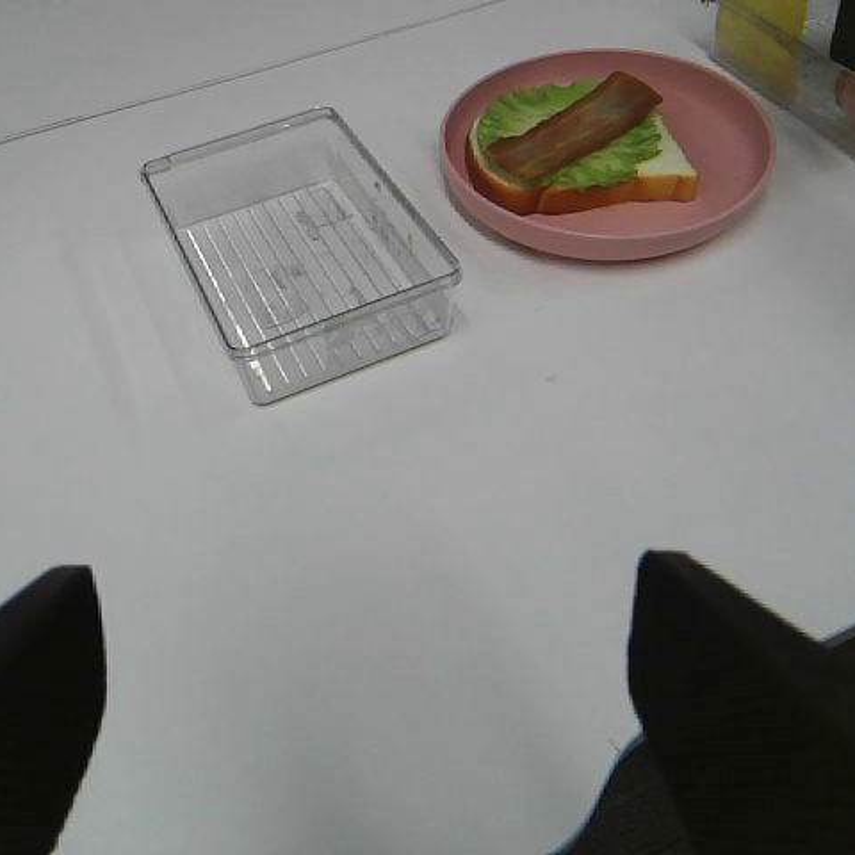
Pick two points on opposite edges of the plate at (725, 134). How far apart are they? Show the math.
True size: about 20.4 cm
Opposite edges: (442, 154), (773, 154)
Apparent size = 773 - 442 = 331 px
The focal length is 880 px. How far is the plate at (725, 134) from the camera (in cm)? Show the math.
Depth = focal length * true size / apparent size = 880 * 20.4 / 331 = 54.2 cm
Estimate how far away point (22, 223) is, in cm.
60.3
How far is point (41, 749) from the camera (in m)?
0.100
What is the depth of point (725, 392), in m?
0.460
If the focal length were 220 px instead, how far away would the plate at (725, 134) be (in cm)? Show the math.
Depth = focal length * true size / apparent size = 220 * 20.4 / 331 = 13.6 cm
